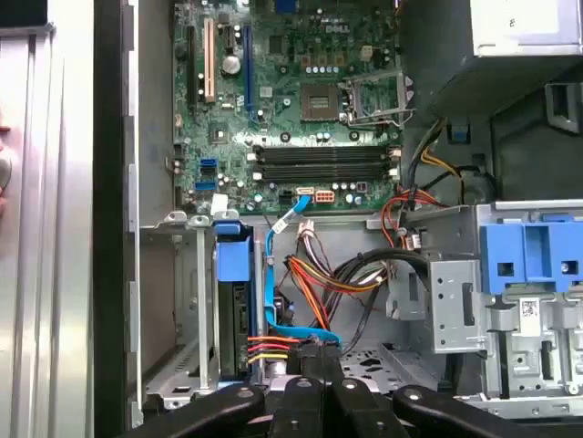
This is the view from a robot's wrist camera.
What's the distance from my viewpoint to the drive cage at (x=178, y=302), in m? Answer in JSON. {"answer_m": 0.357}
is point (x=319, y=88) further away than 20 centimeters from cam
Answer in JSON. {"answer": true}
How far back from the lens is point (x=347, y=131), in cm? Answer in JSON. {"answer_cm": 38.9}
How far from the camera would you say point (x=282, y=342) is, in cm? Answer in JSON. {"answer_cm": 24.1}
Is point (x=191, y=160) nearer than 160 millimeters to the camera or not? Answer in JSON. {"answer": false}
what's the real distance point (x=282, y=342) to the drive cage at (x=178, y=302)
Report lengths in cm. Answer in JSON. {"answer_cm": 15.7}
